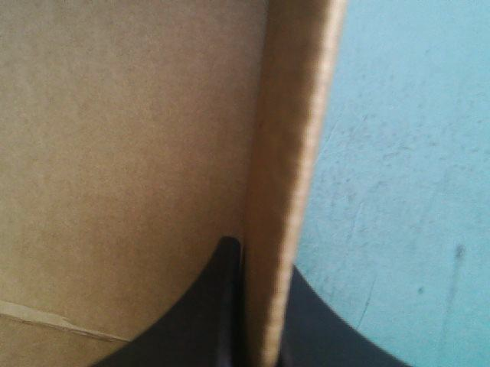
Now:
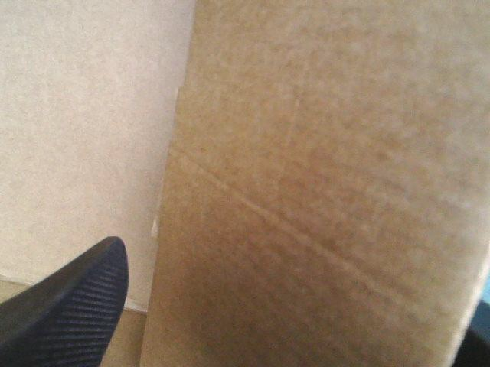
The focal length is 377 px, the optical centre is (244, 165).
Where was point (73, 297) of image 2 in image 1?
on the gripper
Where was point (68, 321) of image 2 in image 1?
on the gripper
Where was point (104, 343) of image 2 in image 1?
on the gripper
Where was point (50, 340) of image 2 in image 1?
on the gripper
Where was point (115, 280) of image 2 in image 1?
on the gripper
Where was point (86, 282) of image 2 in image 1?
on the gripper
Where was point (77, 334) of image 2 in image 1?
on the gripper
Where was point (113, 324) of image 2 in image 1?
on the gripper
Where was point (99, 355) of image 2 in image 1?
on the gripper
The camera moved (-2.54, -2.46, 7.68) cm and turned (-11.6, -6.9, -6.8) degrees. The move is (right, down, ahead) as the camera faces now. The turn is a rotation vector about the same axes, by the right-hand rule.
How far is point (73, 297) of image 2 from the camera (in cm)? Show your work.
In image 1: it moves with the camera, so can't triangulate
Depth ≈ 8.7 cm
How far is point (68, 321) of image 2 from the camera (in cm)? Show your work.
In image 1: it moves with the camera, so can't triangulate
Depth ≈ 8.6 cm
